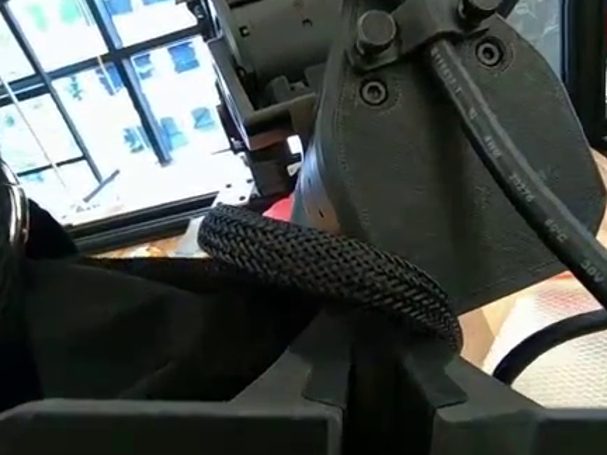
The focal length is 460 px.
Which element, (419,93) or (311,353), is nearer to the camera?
(311,353)

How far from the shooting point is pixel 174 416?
0.112ft

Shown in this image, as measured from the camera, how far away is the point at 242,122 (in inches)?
7.51

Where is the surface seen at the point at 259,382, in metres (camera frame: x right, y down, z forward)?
(-0.006, 0.022, 0.064)

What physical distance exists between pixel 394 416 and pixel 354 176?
0.166ft

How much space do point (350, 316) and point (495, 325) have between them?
0.954 ft

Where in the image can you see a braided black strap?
[342, 268]

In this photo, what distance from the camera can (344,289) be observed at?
3.32 inches

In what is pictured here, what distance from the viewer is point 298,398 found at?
0.195 ft

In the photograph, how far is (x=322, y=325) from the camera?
8.5 cm

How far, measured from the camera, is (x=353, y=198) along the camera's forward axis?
0.100m

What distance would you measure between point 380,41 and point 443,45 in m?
0.014

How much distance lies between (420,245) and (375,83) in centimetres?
3.8

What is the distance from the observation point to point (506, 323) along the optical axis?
336 mm

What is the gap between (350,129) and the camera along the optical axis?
103 millimetres

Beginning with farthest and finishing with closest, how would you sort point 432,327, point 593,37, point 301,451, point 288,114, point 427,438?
point 593,37, point 288,114, point 432,327, point 427,438, point 301,451

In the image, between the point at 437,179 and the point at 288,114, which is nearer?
the point at 437,179

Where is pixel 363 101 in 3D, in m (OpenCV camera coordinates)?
(0.014, -0.029, 0.104)
